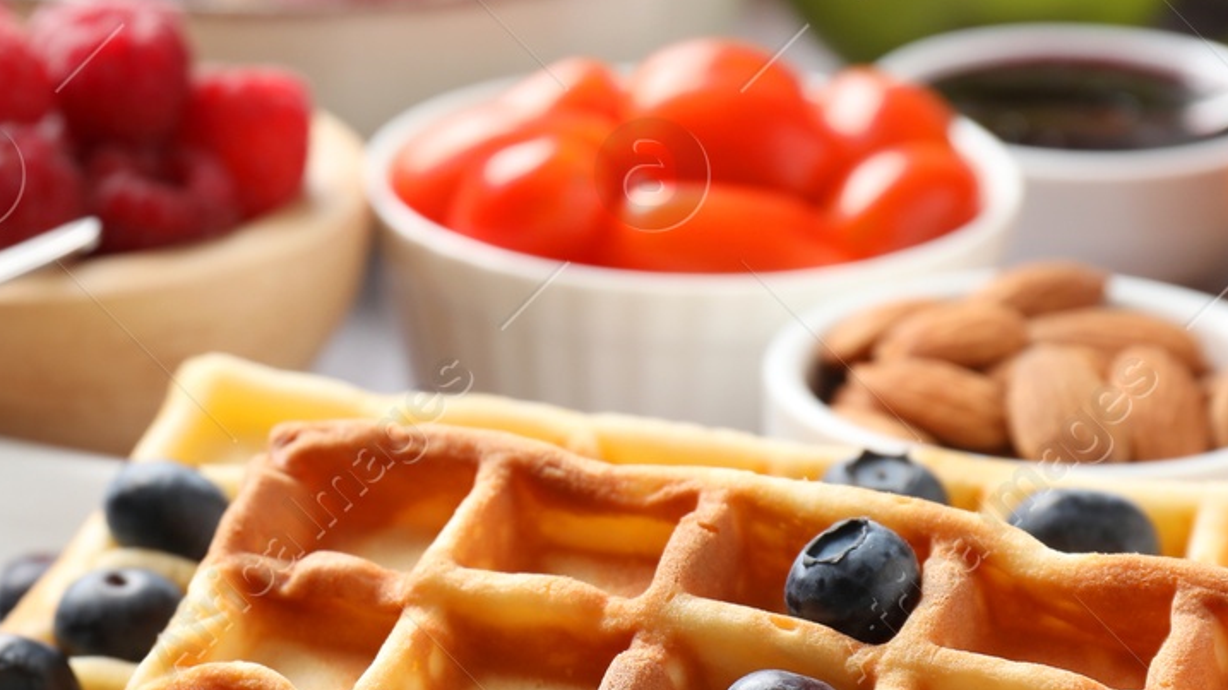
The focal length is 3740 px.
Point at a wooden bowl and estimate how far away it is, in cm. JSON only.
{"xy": [31, 322], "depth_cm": 53.3}
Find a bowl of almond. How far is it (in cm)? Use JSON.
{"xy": [1057, 377], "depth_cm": 49.3}
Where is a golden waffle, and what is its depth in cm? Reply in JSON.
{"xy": [250, 408], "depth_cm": 49.7}
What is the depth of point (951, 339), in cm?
50.4
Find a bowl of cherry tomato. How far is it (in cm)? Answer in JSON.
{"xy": [670, 221], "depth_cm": 54.3}
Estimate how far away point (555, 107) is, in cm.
56.1
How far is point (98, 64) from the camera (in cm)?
54.2
